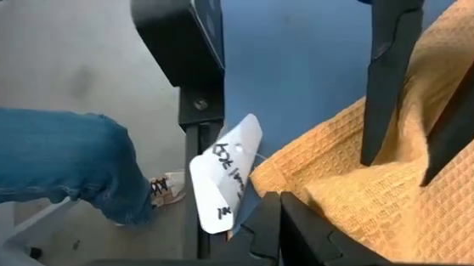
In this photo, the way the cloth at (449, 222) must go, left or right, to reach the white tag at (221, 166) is left.
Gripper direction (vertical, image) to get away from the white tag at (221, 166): down.
